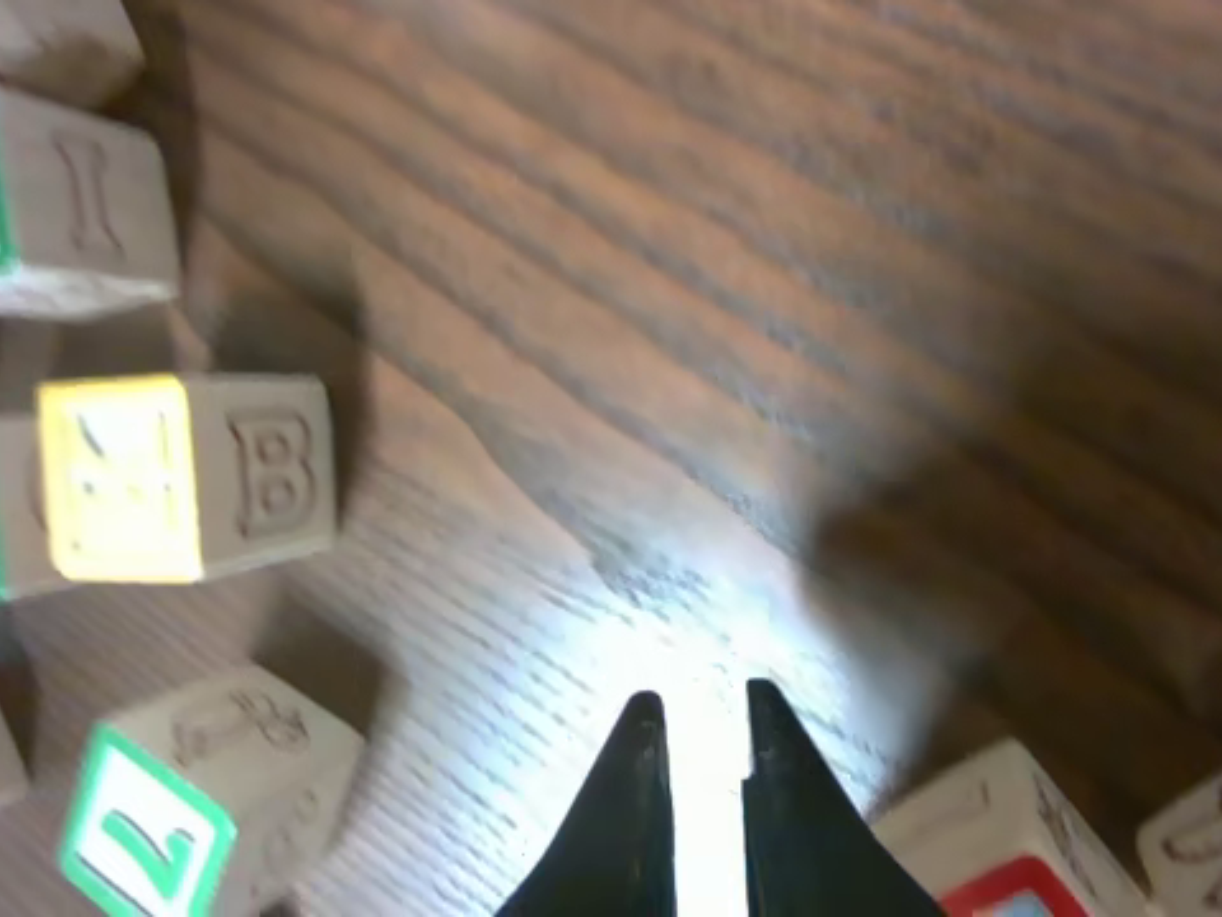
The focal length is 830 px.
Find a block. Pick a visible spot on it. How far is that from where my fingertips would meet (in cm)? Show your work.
Where the fingertips would meet: at (677, 758), depth ≈ 9.5 cm
Block: at (215, 778), depth ≈ 12.7 cm
Forward = object depth - fingertip depth = 12.7 - 9.5 = 3.2 cm
Right of the fingertips ≈ -7.2 cm
Down from the fingertips ≈ 1.5 cm
Straight-line distance = sqrt(forward^2 + right^2 + down^2) = sqrt(3.2^2 + (-7.2)^2 + 1.5^2) = 8.0 cm
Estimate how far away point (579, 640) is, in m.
0.136
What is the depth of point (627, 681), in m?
0.134
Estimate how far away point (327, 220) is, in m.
0.145
